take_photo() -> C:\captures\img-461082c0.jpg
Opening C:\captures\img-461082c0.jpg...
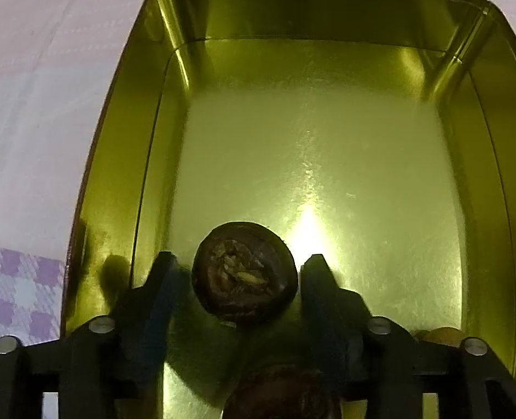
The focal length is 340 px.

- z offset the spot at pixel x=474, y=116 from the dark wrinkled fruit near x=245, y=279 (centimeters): 3.9
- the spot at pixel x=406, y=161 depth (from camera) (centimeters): 14.4
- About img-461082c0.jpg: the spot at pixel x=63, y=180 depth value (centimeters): 14.7
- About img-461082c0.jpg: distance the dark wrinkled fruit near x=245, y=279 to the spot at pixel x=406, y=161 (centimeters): 9.2
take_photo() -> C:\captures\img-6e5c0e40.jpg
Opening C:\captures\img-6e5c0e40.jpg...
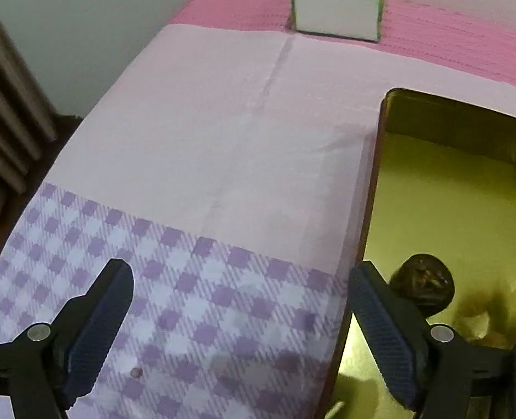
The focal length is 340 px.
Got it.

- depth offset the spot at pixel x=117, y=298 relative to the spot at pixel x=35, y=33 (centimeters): -52.6
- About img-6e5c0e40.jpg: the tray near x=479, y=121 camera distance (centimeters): 20.8
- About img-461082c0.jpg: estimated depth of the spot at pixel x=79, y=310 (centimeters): 9.0
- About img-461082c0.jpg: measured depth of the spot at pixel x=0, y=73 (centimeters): 17.4
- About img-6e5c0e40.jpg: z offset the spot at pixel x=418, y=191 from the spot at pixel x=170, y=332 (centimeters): 3.3
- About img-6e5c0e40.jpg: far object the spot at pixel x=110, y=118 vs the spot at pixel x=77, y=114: spot at pixel x=77, y=114
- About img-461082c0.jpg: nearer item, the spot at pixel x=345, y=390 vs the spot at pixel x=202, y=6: spot at pixel x=345, y=390
